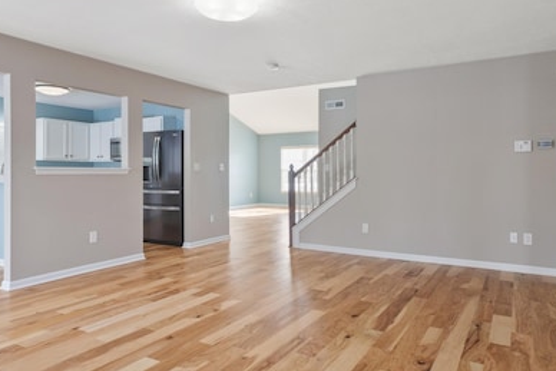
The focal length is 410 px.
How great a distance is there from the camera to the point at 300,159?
13.0 meters

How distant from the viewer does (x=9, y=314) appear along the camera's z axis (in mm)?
3176

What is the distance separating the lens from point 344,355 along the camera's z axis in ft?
8.04

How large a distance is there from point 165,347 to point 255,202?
35.5 ft

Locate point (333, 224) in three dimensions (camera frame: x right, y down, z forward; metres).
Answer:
(0.75, 0.52, 5.66)

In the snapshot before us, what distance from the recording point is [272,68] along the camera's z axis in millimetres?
4929

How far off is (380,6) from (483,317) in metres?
2.46

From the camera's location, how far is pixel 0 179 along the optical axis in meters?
4.78

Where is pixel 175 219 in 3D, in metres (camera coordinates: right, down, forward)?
(-1.50, 0.50, 6.09)

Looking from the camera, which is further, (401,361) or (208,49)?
(208,49)

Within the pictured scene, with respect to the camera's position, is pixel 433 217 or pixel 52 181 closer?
pixel 52 181

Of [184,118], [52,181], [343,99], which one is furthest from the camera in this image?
[343,99]

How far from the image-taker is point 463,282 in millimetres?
4063

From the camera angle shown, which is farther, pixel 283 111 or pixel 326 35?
pixel 283 111

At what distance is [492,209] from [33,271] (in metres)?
4.83

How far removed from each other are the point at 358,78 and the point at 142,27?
2.89 m

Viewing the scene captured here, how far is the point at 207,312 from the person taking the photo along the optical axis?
3.18m

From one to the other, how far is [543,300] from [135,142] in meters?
4.50

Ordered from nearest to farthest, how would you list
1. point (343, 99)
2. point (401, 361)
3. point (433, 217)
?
1. point (401, 361)
2. point (433, 217)
3. point (343, 99)

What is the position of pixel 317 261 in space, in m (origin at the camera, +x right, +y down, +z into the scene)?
(0.48, 0.92, 5.05)

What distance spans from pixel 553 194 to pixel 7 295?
537 cm

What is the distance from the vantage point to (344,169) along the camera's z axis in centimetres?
588

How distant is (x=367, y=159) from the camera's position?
5.35 m
